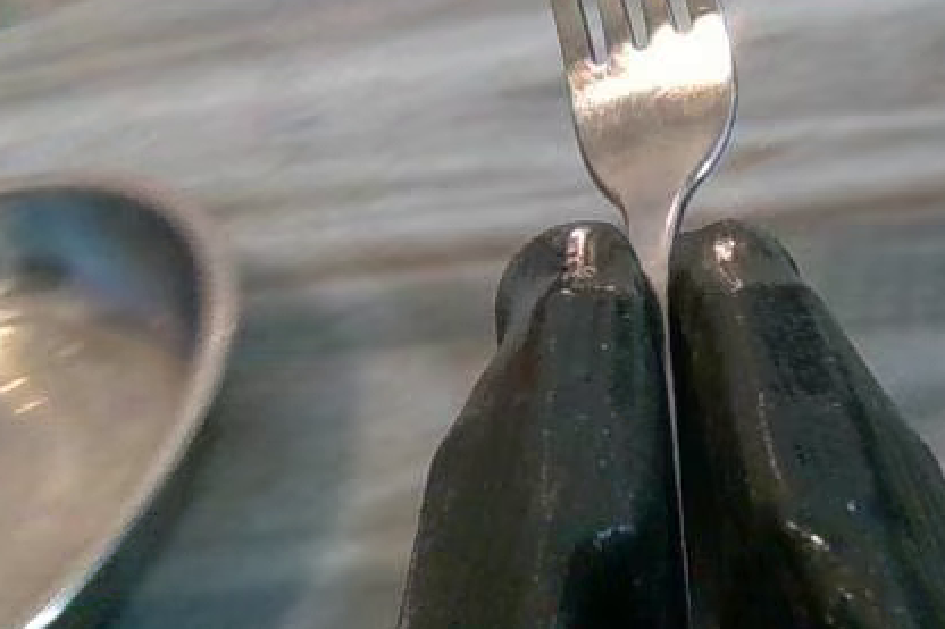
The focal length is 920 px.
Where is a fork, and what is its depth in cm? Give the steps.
Position in the image: (650, 87)
Edges: (579, 149), (733, 117)
Apparent span = √((733 − 579)² + (149 − 117)²) = 157 px
Actual span ≈ 2.0 cm
Depth = focal length × actual span ÷ apparent span = 920 × 2.0 ÷ 157 = 11.7 cm
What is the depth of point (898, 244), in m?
0.19
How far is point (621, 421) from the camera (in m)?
0.07
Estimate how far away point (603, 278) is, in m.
0.08
